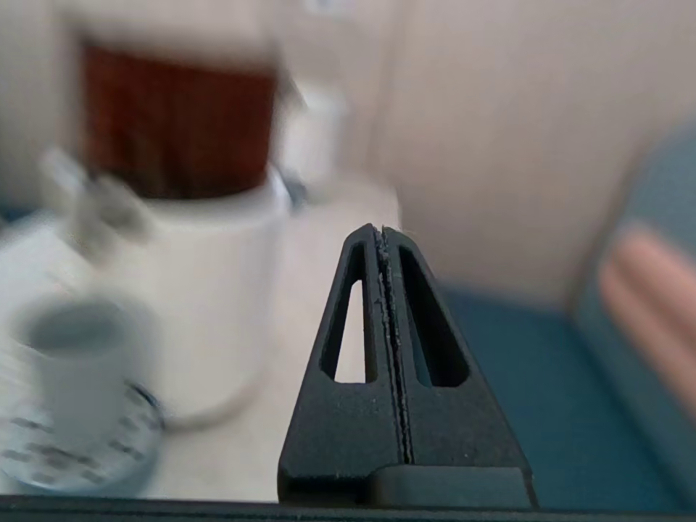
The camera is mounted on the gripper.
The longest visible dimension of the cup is 11.4 cm.
